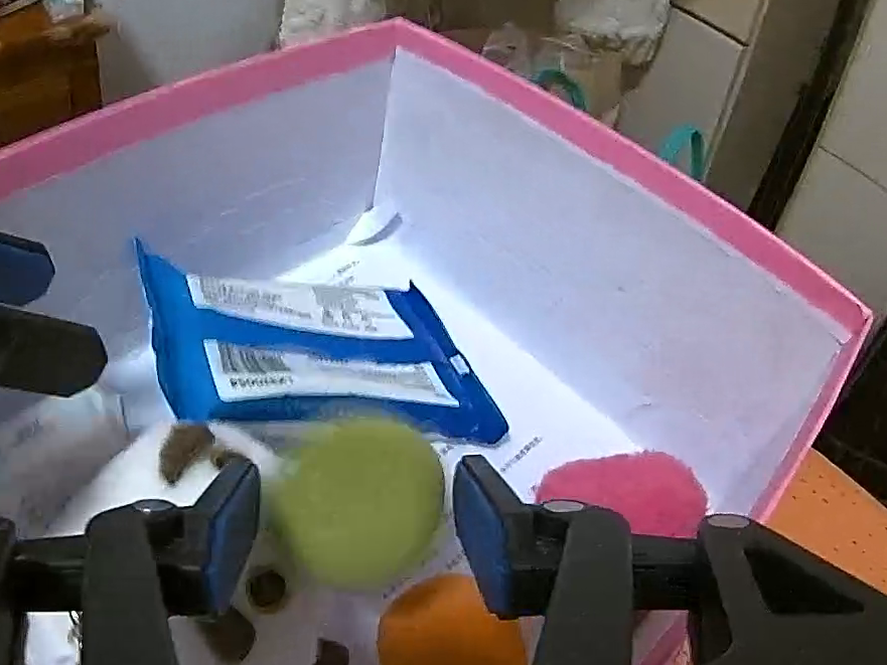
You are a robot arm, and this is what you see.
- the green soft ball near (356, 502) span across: 3.2 cm.
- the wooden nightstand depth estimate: 85.0 cm.
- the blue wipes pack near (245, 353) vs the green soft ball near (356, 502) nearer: The green soft ball.
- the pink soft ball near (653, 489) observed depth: 21.5 cm.
